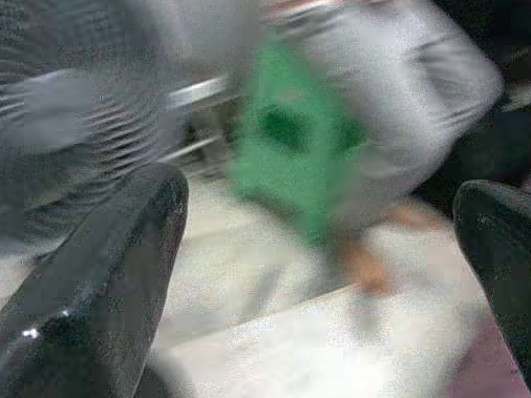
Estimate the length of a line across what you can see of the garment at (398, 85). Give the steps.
Actual size: about 39.4 cm
Edge pixels: (373, 6), (428, 175)
Size in pixels = sqrt((428 - 373)^2 + (175 - 6)^2) = 178 px
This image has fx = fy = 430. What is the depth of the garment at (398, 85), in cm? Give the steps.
Distance from the camera = focal length * actual size / size in pixels = 430 * 39.4 / 178 = 95.2 cm
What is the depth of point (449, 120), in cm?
104.4
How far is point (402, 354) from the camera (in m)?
0.97
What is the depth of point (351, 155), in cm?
101.3
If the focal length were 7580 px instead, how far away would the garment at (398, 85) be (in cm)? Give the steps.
Distance from the camera = focal length * actual size / size in pixels = 7580 * 39.4 / 178 = 1677.8 cm
